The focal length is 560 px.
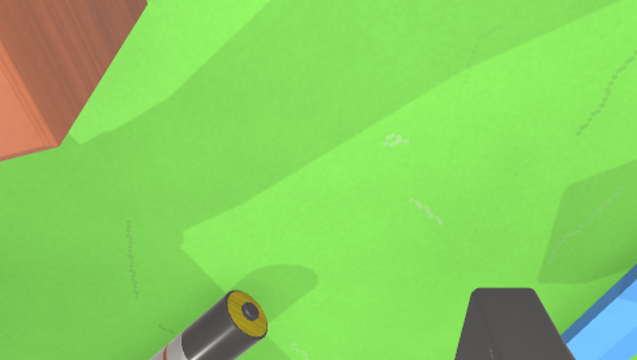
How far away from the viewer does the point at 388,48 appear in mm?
82

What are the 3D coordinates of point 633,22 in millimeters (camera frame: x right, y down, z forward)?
(44, -22, 83)

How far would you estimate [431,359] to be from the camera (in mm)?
120

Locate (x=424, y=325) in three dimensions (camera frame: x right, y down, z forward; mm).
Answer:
(21, 29, 114)

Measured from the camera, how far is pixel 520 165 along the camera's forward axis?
0.10 meters

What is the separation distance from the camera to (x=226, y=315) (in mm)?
98

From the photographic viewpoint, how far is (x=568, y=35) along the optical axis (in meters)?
0.08

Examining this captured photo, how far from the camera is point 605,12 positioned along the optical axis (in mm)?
82

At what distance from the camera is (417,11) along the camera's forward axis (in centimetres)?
7.9

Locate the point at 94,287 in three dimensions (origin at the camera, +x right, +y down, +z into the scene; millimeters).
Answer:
(-43, 20, 102)

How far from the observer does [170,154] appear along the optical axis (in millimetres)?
88

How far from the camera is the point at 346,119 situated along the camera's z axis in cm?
8.7
